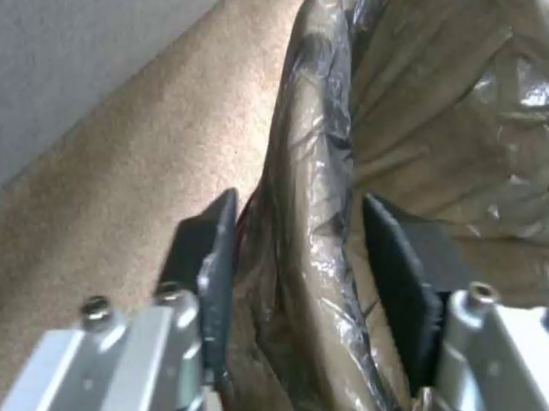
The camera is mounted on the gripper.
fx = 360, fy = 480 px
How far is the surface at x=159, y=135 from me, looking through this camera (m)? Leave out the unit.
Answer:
0.358
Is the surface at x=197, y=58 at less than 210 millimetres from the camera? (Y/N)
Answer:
N.
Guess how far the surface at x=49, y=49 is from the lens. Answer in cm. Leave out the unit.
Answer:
23.1
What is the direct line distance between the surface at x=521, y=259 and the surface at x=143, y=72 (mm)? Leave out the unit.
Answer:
353
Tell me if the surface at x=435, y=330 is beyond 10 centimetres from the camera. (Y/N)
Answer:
N.
